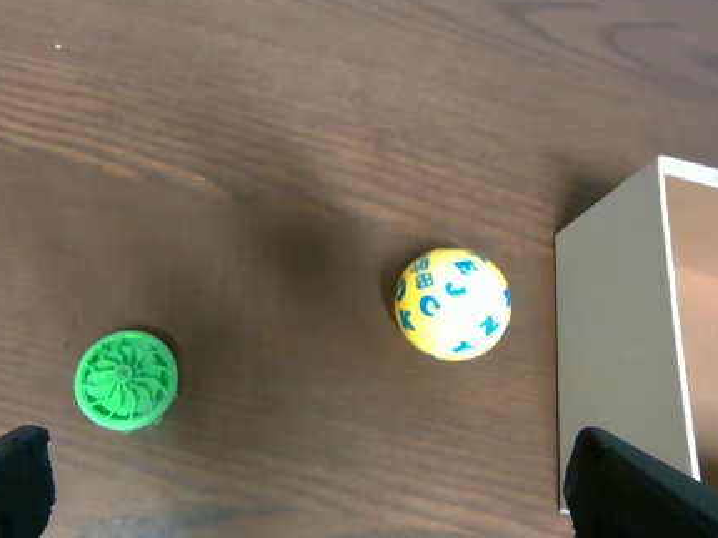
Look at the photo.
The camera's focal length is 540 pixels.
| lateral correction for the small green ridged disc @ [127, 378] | Left |
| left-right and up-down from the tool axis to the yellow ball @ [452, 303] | 8.0 centimeters to the right, 7.3 centimeters down |
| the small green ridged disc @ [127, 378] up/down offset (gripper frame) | 10.4 centimeters down |
